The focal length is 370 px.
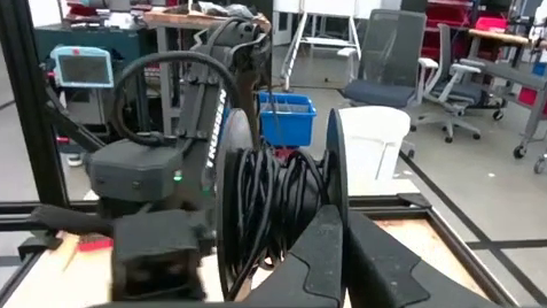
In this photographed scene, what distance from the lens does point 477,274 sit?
596 mm

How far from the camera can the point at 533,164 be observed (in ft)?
9.548

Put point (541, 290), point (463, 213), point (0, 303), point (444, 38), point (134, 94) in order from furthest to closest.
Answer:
point (444, 38) > point (134, 94) > point (463, 213) > point (541, 290) > point (0, 303)

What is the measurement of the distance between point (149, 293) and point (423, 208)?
0.661m

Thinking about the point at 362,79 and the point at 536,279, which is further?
the point at 362,79

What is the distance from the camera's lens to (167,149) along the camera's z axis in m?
0.317

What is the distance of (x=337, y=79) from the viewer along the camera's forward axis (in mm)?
4749

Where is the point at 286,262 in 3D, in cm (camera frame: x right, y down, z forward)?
(0.3, 2.1, 7.0)

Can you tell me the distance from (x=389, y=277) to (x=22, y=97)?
683 millimetres

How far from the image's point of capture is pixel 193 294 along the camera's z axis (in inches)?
10.42

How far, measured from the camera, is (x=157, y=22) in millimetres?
2239

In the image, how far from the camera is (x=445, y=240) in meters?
0.692

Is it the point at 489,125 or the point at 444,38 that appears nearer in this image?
the point at 444,38

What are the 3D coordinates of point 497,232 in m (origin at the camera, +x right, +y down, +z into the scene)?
(1.292, 0.454, 2.014)

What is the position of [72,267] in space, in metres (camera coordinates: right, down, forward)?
(-0.318, 0.181, 0.617)

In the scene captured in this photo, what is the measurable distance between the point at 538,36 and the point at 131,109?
124.47 inches

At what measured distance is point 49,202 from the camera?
0.681m

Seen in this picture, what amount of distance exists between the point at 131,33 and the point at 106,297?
1963 mm

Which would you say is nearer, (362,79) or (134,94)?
(134,94)

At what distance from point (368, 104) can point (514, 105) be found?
8.608 feet

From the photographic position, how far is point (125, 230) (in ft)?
0.840

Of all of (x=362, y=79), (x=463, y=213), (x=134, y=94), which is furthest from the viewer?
(x=362, y=79)

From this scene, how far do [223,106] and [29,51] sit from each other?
1.199 ft
